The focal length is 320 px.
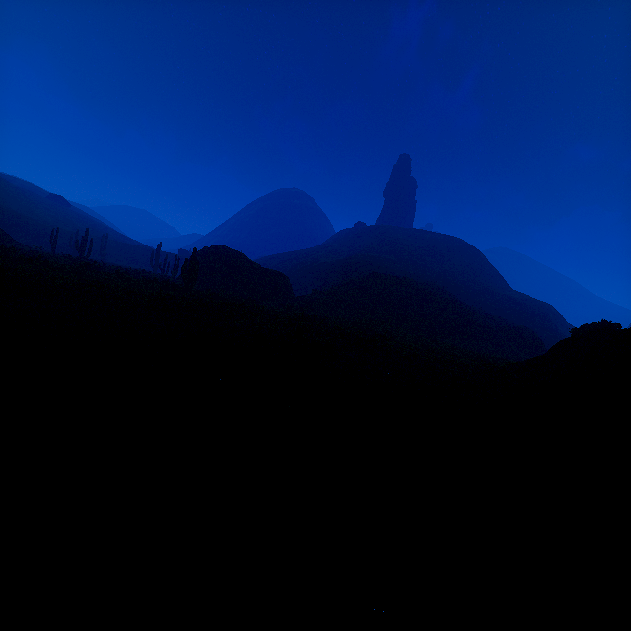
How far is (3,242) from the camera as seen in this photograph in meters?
29.1

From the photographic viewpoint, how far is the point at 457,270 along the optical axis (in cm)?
6175

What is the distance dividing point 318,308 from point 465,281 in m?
40.3

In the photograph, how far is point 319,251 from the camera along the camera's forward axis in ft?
242

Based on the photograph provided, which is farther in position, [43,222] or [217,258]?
[43,222]

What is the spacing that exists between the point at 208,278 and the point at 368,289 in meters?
16.9

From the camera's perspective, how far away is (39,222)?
54781 mm

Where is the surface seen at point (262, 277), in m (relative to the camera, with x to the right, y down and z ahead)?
(-5.22, -3.76, 31.25)

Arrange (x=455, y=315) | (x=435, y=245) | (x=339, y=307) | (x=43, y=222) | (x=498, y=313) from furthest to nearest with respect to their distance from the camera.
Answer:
(x=435, y=245) > (x=43, y=222) > (x=498, y=313) > (x=455, y=315) > (x=339, y=307)

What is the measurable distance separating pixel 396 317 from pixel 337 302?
587 centimetres

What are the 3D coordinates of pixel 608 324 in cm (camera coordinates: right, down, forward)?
(869, 28, 935)

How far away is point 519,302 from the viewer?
56438 mm

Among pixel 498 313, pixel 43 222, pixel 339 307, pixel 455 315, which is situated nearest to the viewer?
pixel 339 307

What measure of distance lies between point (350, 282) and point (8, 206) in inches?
2384

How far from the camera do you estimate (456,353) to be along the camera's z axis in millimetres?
19438

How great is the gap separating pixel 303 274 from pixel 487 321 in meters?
30.2

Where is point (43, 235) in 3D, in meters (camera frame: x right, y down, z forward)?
(-44.39, -13.13, 51.56)

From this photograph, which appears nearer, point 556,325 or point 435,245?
point 556,325

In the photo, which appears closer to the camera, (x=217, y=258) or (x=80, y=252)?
(x=217, y=258)

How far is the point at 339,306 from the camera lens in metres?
30.7

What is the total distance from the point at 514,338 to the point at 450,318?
9.01 m

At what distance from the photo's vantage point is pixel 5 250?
61.3 feet

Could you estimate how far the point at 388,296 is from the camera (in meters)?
34.1
